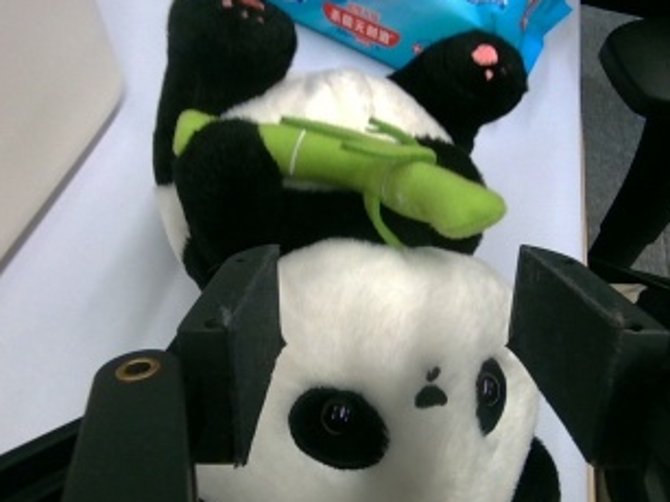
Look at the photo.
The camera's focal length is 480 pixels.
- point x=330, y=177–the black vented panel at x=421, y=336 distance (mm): Not in the image.
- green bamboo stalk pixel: x=383, y=173
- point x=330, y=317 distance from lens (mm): 137
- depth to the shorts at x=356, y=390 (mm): Not in the image.
